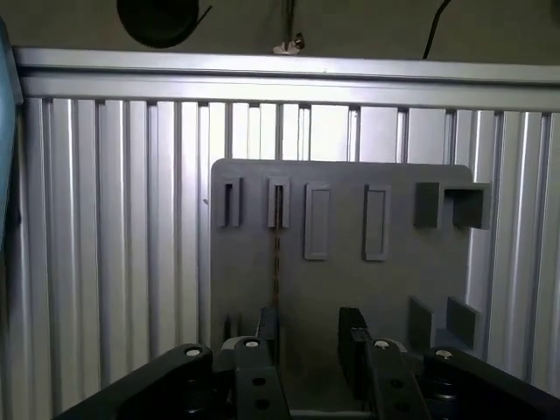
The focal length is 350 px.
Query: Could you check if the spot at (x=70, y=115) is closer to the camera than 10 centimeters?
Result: No.
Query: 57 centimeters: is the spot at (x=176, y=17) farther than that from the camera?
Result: Yes.
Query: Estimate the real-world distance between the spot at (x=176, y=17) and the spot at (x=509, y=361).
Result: 111.5 centimeters.
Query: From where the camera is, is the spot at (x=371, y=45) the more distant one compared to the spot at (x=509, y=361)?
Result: Yes.
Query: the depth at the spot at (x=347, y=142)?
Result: 27.4 centimeters.
